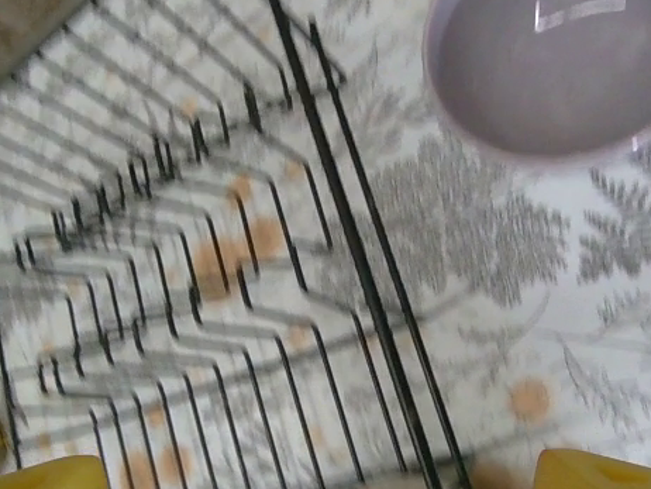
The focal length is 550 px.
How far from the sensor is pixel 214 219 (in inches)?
15.13

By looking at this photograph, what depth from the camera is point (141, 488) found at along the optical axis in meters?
0.400

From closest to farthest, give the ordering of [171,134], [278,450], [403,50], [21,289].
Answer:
[403,50] → [278,450] → [171,134] → [21,289]

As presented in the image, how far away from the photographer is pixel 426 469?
0.591 ft

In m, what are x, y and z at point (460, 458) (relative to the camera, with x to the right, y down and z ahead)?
(0.071, 0.113, 0.285)

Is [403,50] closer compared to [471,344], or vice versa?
[471,344]

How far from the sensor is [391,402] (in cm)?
31.0

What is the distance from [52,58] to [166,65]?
0.483 ft

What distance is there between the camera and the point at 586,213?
0.884 ft

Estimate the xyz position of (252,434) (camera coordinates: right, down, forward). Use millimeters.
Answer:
(-48, 125, 355)

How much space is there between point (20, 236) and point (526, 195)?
0.437 m

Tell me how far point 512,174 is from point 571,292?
6.7 centimetres

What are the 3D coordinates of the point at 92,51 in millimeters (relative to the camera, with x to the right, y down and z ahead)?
(-196, -162, 462)

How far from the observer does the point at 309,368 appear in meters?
0.338

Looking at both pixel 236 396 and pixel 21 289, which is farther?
pixel 21 289

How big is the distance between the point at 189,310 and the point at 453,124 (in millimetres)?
234

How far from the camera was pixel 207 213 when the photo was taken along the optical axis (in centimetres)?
38.7

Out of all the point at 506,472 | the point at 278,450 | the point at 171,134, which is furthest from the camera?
the point at 171,134

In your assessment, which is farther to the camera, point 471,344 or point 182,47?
point 182,47

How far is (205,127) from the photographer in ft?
1.295

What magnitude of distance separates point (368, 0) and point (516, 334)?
21.3 centimetres

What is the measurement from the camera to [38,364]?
1.537 feet

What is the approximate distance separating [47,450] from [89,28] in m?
0.361
